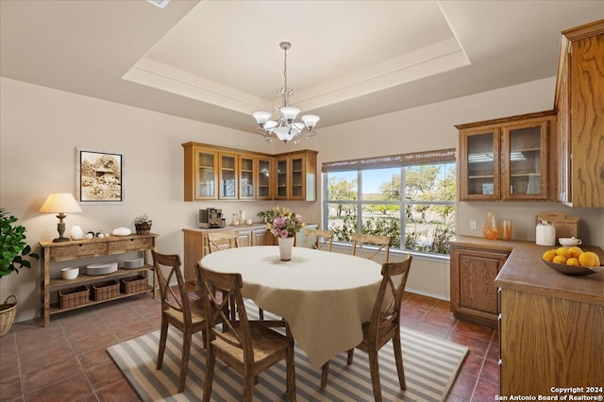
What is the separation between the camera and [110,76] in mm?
3064

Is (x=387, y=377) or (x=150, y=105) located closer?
(x=387, y=377)

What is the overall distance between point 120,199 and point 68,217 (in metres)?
0.60

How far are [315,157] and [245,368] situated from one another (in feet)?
13.5

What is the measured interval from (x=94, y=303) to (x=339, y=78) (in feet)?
13.4

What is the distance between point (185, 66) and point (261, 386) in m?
3.41

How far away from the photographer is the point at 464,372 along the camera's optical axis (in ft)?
7.45

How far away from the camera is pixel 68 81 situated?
319 cm

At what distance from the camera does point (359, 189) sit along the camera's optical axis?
4836 mm

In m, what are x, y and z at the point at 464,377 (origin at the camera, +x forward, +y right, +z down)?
(2.20, 1.25, 1.36)

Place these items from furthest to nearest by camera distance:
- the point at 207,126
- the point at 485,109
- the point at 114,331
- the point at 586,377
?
the point at 207,126 > the point at 485,109 > the point at 114,331 > the point at 586,377

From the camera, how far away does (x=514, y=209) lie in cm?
335

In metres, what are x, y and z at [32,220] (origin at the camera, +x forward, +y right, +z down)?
(3.27, -3.07, 0.22)

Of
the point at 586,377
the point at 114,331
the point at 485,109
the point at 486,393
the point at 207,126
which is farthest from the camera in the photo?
the point at 207,126

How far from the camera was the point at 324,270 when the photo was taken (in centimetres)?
226

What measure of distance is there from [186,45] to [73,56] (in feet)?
3.30

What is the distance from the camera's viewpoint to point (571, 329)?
151 centimetres

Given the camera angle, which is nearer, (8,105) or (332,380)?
(332,380)

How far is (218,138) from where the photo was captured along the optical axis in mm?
5039

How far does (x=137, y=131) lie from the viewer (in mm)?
4070

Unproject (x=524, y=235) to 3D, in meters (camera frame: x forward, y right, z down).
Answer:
(3.29, 2.55, 0.40)

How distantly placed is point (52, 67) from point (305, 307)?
3.38m
